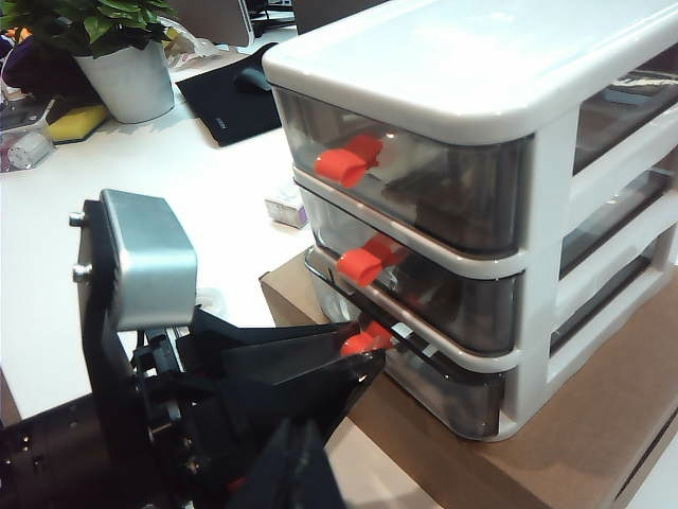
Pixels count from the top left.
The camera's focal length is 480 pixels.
The surface at (x=538, y=88) is how far from the camera? Report lengths in cm. Number only.

12.6

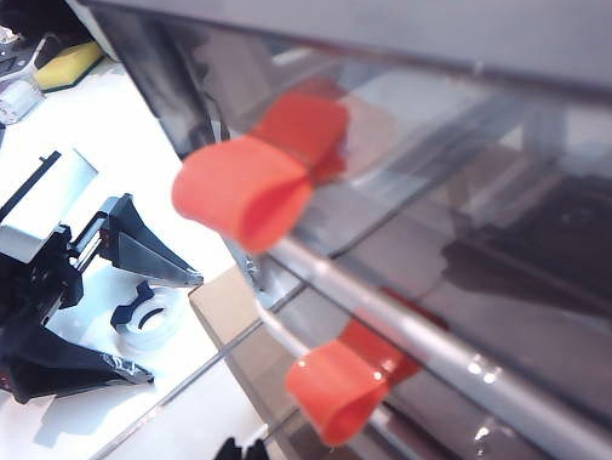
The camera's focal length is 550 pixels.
The surface at (x=107, y=302) is how far from the camera? Report lengths in cm. Number only.

42.6

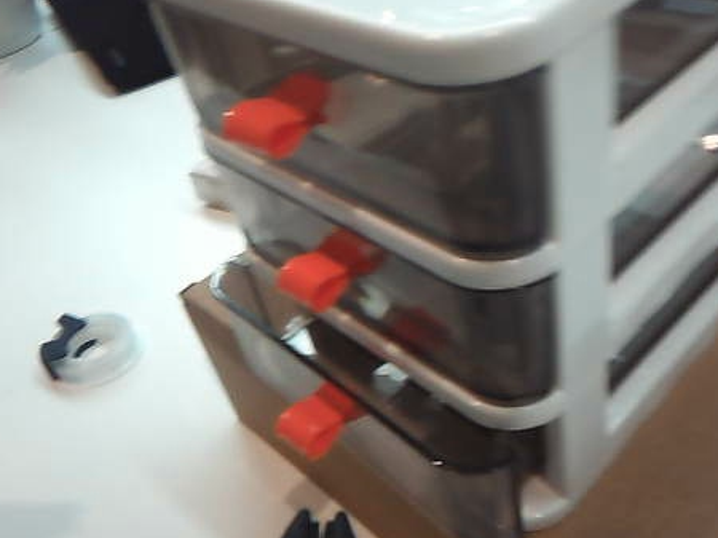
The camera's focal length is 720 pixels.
The surface at (x=672, y=356) is how far from the camera? Report lengths in cm. Number only.

23.7

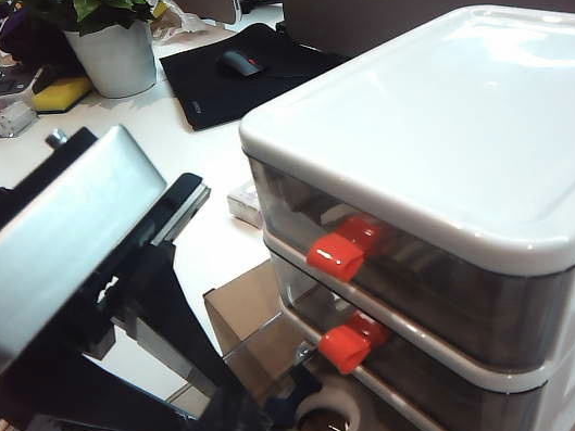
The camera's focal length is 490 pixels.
The surface at (x=357, y=332) is how far from the camera? Report lengths in cm. Number only.

20.2

